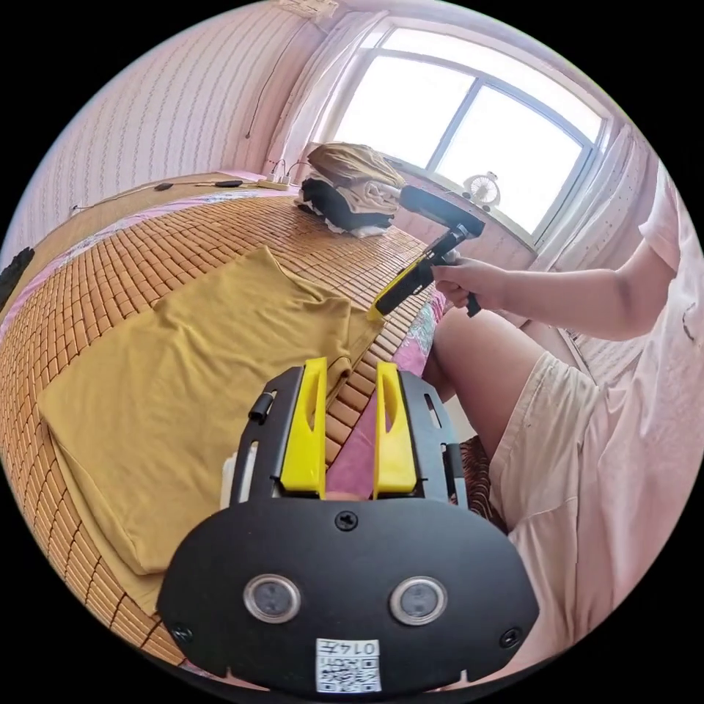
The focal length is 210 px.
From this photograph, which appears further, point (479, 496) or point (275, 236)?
point (275, 236)

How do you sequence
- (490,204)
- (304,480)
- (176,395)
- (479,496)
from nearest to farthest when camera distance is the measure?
(304,480) → (176,395) → (479,496) → (490,204)

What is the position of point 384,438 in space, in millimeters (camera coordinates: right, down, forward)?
(12, 30, 76)

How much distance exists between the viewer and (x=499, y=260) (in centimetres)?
119.1

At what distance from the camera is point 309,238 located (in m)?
0.502

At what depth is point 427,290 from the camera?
53.0cm

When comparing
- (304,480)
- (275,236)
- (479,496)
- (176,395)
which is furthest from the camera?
(275,236)

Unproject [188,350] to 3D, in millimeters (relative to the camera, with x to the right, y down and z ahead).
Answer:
(-197, -11, 198)

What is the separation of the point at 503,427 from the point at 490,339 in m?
0.155

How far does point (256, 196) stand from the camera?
67.9cm

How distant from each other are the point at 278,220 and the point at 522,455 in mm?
793

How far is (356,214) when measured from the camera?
1.744ft

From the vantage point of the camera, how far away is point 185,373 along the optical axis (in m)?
0.181

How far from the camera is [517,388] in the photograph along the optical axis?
0.820 feet

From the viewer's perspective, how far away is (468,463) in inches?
11.33

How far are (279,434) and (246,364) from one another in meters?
0.173

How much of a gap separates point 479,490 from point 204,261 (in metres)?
0.604

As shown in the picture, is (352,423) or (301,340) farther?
(301,340)

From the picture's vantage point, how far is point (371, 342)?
31.2 cm

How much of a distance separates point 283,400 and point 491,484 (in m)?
0.303

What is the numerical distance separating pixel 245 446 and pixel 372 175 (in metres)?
0.663

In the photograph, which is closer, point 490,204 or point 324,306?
point 324,306

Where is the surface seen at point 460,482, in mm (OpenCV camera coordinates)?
(38, 44, 61)
